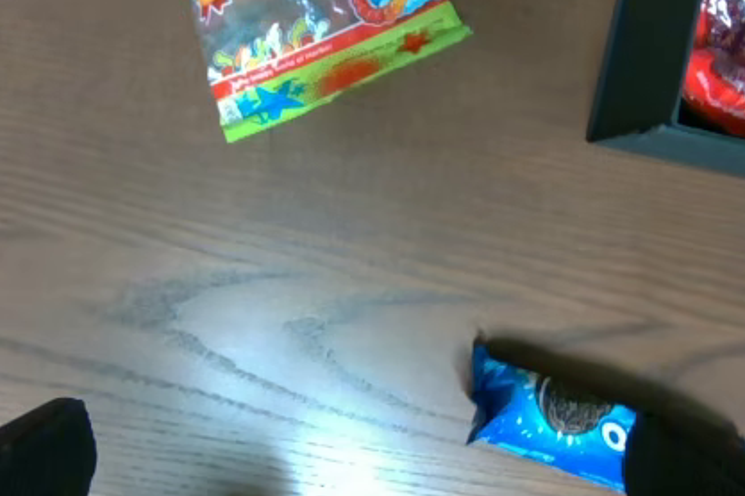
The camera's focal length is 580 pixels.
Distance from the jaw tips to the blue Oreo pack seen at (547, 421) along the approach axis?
15.4 cm

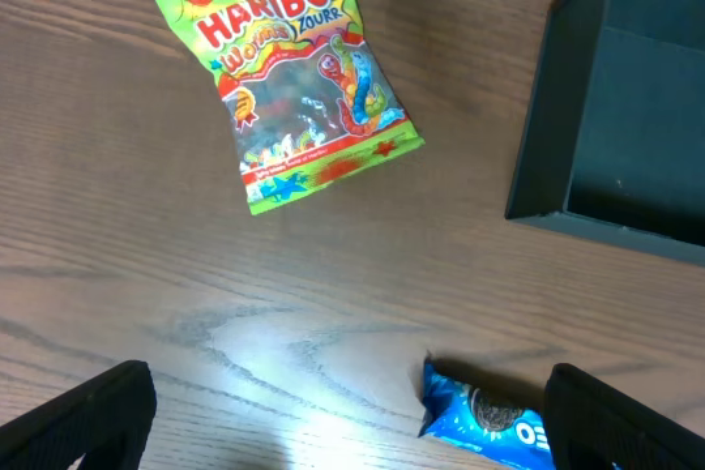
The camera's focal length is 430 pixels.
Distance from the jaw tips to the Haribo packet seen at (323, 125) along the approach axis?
24.3 cm

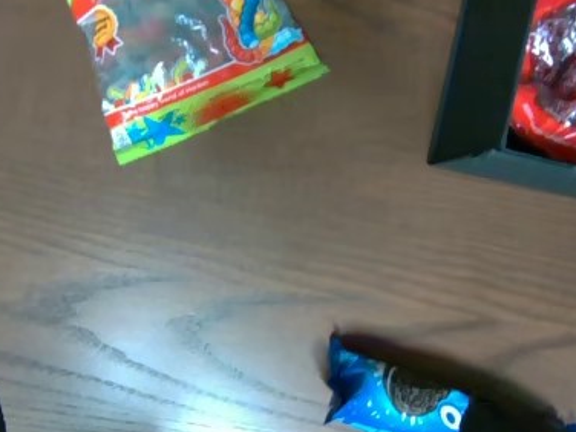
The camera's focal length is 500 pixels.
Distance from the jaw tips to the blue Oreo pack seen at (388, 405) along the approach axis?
15.4 cm

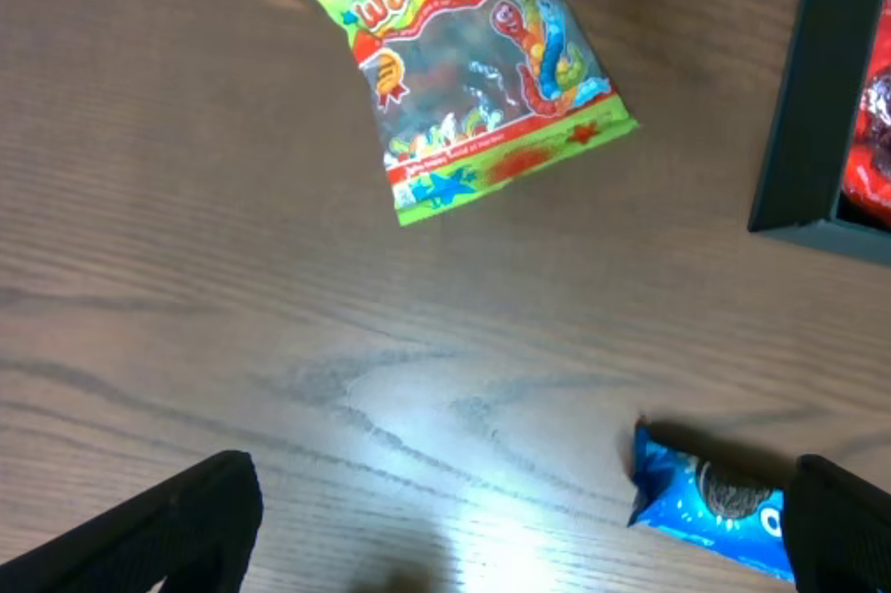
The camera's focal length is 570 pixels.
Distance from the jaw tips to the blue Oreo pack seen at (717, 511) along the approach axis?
14.6 cm

